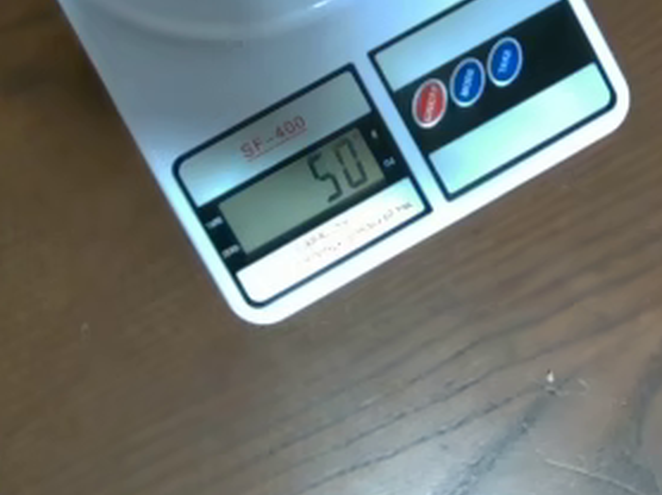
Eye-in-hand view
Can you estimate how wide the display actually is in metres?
0.018 meters
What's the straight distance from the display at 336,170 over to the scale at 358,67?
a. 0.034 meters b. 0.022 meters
a. 0.034 meters
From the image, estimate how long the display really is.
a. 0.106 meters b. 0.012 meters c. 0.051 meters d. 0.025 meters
c. 0.051 meters
